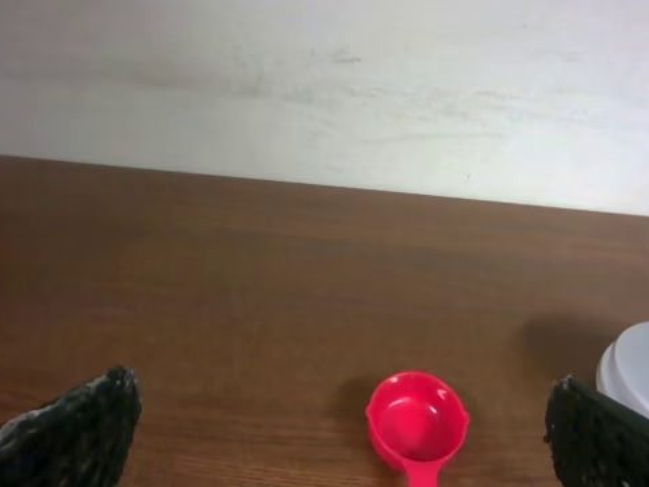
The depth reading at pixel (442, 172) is sixty-one centimetres.
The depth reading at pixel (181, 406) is twenty-nine centimetres.
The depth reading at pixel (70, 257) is forty-four centimetres.
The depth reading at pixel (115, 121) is sixty-three centimetres.
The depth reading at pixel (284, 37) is fifty-five centimetres.
